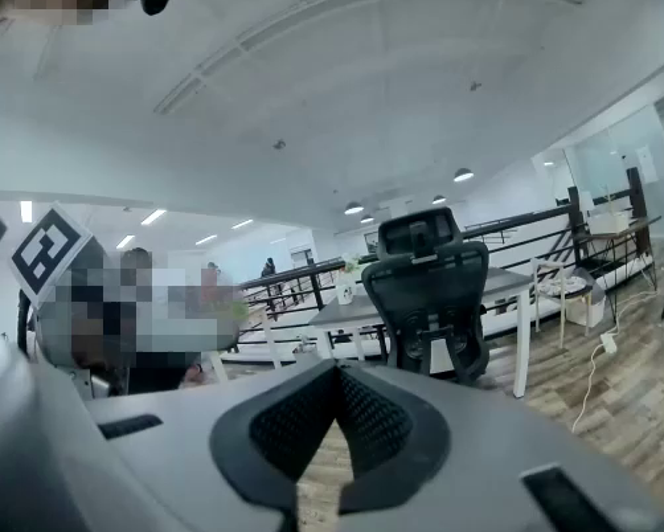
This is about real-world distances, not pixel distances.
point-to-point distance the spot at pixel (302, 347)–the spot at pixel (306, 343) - 0.067 meters
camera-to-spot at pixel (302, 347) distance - 1.829 meters
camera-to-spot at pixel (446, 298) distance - 0.751 meters
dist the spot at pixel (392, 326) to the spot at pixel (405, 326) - 0.059 meters
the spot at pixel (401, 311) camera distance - 0.821 meters
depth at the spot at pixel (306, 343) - 1.885 meters
